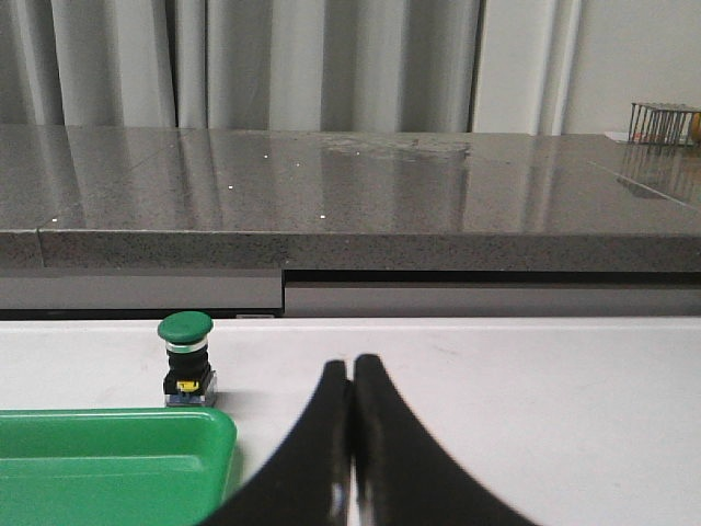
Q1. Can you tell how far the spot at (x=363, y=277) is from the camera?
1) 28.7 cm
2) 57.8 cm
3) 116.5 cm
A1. 2

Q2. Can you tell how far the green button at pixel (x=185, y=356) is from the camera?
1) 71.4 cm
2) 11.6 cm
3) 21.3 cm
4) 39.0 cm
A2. 4

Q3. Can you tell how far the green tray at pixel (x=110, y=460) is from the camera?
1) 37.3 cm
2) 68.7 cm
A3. 1

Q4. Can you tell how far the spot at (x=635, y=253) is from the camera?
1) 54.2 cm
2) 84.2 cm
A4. 1

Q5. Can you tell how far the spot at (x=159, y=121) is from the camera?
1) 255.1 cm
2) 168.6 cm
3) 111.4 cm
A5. 3

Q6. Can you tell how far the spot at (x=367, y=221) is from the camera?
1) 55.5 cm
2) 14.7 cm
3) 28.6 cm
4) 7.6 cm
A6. 1

